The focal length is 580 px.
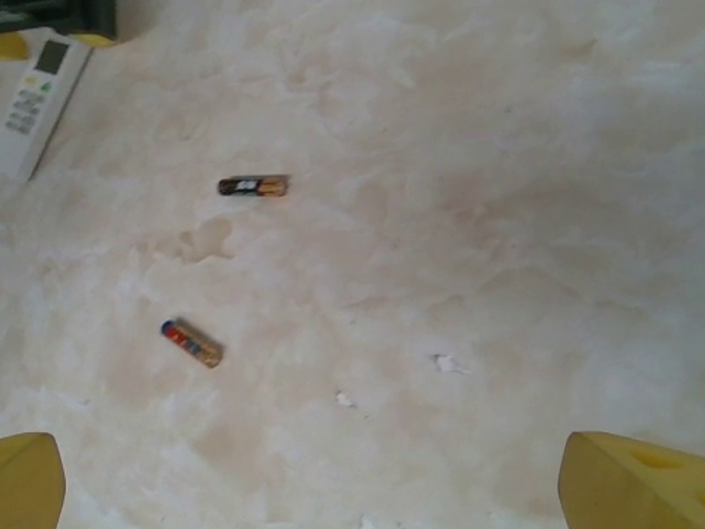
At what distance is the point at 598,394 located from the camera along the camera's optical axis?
22.8cm

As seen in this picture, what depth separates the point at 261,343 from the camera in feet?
0.989

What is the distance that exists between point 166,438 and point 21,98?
31.0 cm

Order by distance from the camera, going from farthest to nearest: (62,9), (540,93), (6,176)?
(6,176) > (62,9) > (540,93)

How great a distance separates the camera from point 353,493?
26.0cm

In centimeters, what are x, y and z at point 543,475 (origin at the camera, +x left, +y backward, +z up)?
(-7.3, -23.0, -8.1)

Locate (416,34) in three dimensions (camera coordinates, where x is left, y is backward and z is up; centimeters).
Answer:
(-3.4, -30.4, 12.2)

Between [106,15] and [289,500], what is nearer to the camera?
[289,500]

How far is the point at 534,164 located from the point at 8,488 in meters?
0.236

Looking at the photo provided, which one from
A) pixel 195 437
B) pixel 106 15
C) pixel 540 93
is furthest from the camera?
pixel 106 15

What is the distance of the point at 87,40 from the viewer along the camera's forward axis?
1.243ft

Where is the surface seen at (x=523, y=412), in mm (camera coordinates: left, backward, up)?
(-68, -238, -59)

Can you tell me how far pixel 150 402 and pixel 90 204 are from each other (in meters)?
0.156

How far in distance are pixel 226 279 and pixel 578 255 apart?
7.16 inches

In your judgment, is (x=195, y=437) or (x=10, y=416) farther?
(x=10, y=416)

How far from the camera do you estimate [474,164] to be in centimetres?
27.3

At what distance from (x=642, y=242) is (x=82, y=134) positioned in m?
0.377

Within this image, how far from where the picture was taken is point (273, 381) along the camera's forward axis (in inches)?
11.52

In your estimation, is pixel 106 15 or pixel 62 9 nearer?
pixel 62 9

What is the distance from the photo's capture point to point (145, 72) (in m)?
0.401

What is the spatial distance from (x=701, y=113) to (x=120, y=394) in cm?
32.4

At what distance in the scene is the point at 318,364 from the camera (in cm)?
28.3

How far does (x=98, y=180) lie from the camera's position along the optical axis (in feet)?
1.294
